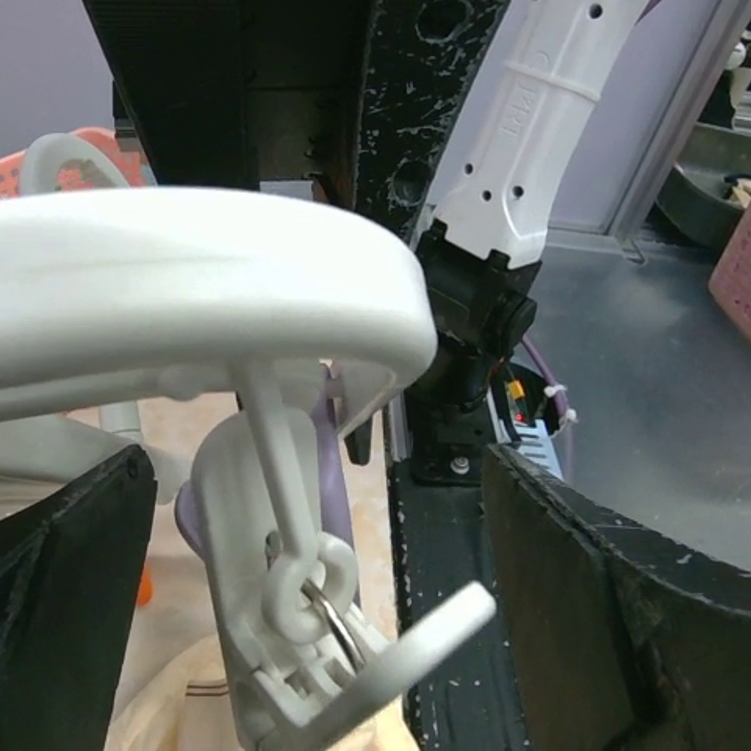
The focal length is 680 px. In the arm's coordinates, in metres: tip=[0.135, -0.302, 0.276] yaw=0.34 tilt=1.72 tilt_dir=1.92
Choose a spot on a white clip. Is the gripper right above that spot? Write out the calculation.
White clip: at (316, 668)
Spot straight below the gripper: below the image
Gap right in the image ≈ -0.002 m
Gap up in the image ≈ -0.064 m (measured parallel to the ground, though from here the point appears above the landing spot)
Image right, in the arm's axes = (cos(yaw), sin(yaw)) = (cos(0.34), sin(0.34)) = (0.943, 0.333)
Image up, in the arm's axes = (-sin(yaw), cos(yaw)) = (-0.333, 0.943)
Move = gap right * image right + gap up * image up = -0.002 * (0.943, 0.333) + (-0.064) * (-0.333, 0.943) = (0.019, -0.061) m
Target = tip + move = (0.135, -0.302) + (0.019, -0.061) = (0.154, -0.363) m
Distance to move = sqrt(0.019^2 + (-0.061)^2) = 0.064 m
Lined up (within 0.02 m)? 0.064 >= 0.02, so no
